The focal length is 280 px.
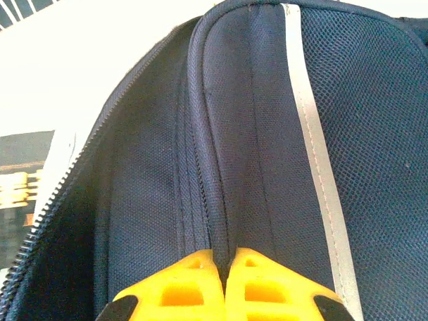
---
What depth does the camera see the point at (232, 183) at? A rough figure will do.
Approximately 4 inches.

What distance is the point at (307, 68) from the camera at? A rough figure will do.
I'd estimate 5 inches.

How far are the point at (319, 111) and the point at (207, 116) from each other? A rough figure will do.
Roughly 2 inches.

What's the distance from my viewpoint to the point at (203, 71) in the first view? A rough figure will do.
4 inches or so.

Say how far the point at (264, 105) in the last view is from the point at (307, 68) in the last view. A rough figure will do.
1 inch

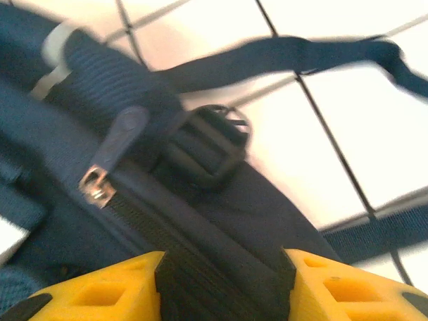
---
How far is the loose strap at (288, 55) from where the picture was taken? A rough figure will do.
I'd say 7 inches.

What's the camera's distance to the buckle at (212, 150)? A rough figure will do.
Roughly 5 inches from the viewpoint.

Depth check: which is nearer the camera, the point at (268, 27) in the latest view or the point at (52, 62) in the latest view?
The nearer one is the point at (52, 62) in the latest view.

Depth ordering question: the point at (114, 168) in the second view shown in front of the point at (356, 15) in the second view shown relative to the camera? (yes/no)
Yes

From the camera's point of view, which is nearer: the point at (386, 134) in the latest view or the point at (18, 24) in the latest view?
The point at (18, 24) in the latest view.

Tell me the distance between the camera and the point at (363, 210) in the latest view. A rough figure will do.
Roughly 6 inches.

